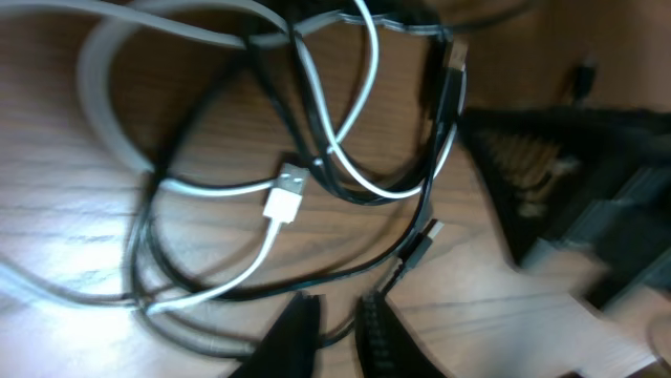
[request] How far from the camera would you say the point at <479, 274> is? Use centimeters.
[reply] 26.4 centimeters
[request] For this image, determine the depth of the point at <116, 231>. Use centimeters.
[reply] 13.5 centimeters
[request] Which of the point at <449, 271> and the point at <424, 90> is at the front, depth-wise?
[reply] the point at <424, 90>
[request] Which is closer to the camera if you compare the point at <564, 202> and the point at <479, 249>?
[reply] the point at <564, 202>
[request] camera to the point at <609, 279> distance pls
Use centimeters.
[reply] 12.7 centimeters
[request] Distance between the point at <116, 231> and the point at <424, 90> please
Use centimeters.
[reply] 16.2 centimeters
